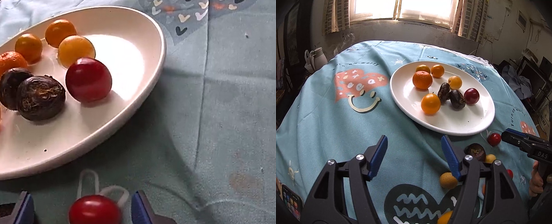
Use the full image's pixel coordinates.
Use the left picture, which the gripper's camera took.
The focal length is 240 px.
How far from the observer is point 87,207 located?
0.13 m

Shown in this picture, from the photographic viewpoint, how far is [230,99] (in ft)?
0.62

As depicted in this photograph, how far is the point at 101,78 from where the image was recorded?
19.9 centimetres

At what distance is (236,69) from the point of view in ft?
0.69

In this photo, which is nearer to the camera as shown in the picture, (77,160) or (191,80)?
(77,160)

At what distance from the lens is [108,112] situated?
20.0 centimetres

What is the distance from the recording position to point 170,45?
25.9 centimetres

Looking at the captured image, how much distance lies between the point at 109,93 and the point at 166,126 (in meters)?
0.07

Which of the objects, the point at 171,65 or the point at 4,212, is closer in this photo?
the point at 4,212

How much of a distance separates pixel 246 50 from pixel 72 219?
0.21 metres

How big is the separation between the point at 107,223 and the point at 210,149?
84 millimetres

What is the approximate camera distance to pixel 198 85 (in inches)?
8.15

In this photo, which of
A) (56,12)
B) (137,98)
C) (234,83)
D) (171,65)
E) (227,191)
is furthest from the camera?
(56,12)

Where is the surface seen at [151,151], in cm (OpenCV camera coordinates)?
(1.0, 2.8, 17.2)

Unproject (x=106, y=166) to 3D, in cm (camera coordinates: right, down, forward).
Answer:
(-2.2, 3.9, 17.2)

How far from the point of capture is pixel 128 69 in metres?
0.23

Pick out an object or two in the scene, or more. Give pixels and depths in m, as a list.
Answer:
- loose red fruit (94,216): 0.128 m
- white oval plate (126,44): 0.259 m

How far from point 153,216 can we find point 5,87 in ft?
0.61
